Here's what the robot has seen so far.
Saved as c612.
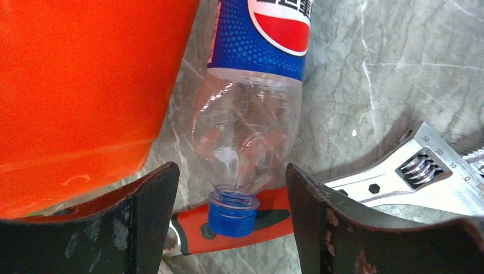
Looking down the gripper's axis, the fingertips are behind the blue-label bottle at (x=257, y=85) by 1.7 centimeters.
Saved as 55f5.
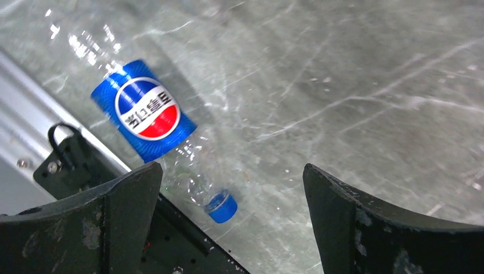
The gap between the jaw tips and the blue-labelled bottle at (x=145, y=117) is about 9.7 centimeters.
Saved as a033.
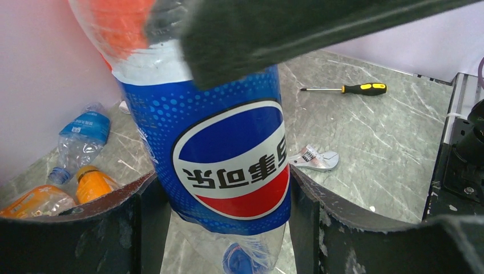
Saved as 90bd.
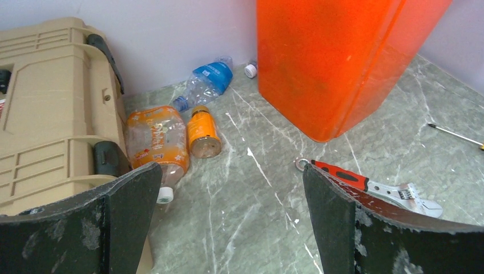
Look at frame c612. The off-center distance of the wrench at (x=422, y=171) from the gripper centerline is 11.3 centimeters to the right.
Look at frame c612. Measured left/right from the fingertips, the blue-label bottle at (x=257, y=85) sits 1.4 centimeters to the right.
